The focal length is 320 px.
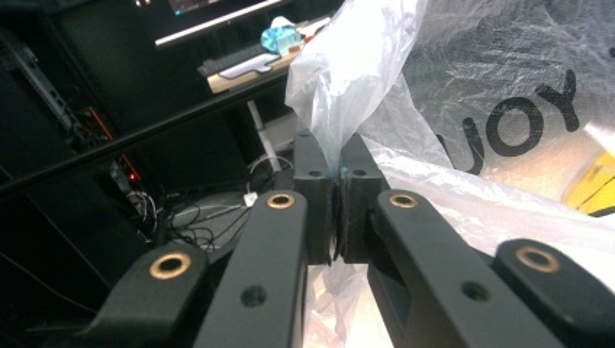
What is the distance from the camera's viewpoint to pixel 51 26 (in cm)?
133.1

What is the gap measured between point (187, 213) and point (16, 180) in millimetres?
1013

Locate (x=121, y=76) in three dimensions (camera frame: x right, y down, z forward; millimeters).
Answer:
(-874, -460, 1461)

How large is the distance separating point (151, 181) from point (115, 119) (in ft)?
1.209

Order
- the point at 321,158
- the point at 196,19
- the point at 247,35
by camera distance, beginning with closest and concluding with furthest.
the point at 321,158
the point at 196,19
the point at 247,35

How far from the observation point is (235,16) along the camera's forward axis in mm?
1267

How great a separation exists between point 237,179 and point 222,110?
0.885m

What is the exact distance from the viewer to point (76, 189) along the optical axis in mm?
1079

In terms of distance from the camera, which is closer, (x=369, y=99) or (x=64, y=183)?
(x=369, y=99)

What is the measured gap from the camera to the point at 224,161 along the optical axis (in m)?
1.674

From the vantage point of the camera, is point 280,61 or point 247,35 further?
point 247,35

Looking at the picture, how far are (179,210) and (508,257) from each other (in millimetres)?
1916

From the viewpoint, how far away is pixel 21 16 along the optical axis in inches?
49.69

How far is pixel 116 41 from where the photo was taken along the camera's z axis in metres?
1.375

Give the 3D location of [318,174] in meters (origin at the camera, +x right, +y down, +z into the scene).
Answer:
(0.003, 0.000, 0.090)

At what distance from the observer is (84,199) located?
1107mm

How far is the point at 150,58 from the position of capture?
4.617ft

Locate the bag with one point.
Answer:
[466, 109]
